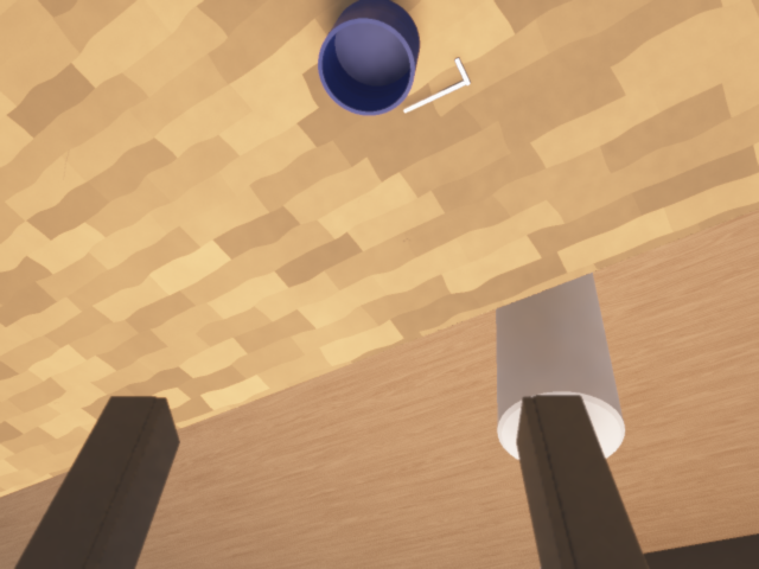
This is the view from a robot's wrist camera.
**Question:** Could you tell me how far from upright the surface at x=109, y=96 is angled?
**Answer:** About 90 degrees.

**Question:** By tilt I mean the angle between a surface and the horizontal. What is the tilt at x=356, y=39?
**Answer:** About 0 degrees.

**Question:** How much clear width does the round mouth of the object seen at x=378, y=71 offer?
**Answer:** About 4.2 centimeters.

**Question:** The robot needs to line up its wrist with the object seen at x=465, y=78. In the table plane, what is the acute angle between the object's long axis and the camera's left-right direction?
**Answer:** About 29 degrees.

